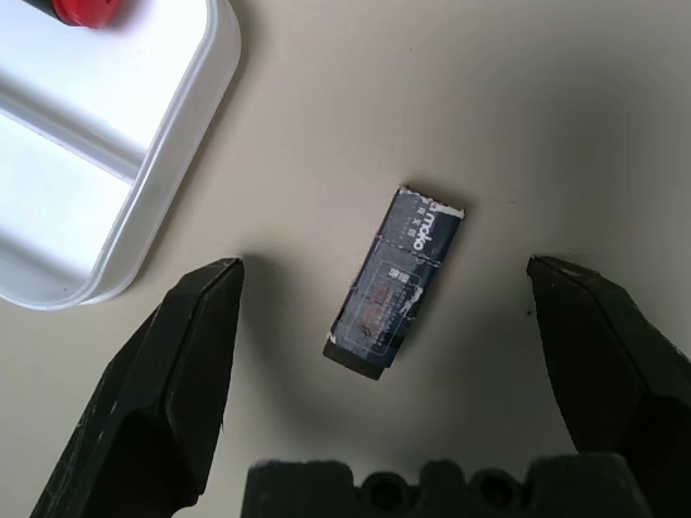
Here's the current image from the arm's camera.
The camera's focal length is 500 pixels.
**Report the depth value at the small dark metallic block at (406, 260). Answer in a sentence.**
Relative to the camera, the small dark metallic block at (406, 260) sits at a depth of 11.0cm.

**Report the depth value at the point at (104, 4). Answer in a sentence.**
Relative to the camera, the point at (104, 4) sits at a depth of 11.1cm.

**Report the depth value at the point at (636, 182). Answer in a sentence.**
Relative to the camera, the point at (636, 182) sits at a depth of 11.9cm.

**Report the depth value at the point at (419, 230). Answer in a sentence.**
Relative to the camera, the point at (419, 230) sits at a depth of 10.9cm.

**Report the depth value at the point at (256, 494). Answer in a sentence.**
Relative to the camera, the point at (256, 494) sits at a depth of 6.1cm.

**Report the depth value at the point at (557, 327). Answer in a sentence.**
Relative to the camera, the point at (557, 327) sits at a depth of 10.7cm.

